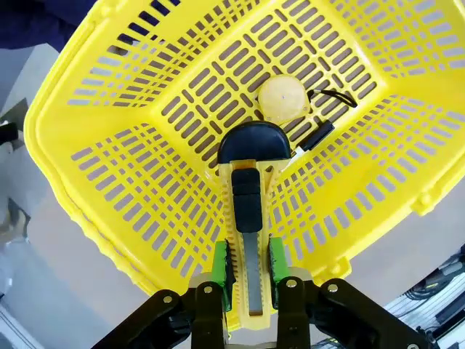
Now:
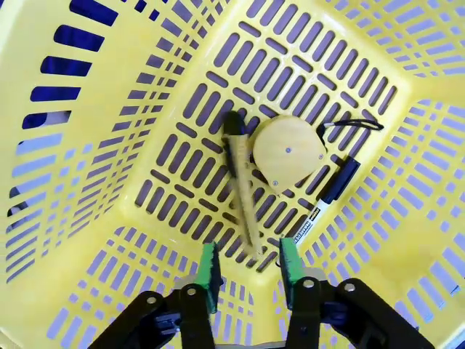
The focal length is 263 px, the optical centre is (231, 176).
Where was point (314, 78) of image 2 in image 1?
[315, 59]
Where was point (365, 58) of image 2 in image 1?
[356, 56]
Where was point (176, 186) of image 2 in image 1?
[197, 106]
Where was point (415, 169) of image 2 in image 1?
[372, 132]
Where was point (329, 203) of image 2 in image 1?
[305, 150]
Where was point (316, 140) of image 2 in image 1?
[305, 96]
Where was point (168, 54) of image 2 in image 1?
[225, 10]
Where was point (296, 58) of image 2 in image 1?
[306, 42]
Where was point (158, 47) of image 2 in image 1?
[222, 3]
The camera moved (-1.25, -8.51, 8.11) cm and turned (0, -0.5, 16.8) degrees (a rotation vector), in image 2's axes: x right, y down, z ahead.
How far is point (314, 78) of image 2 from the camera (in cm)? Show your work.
In image 1: (315, 59)
Lens distortion: too large to triangulate
Depth ≈ 21.6 cm
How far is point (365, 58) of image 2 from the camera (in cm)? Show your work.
In image 1: (356, 56)
Lens distortion: too large to triangulate
Depth ≈ 20.7 cm
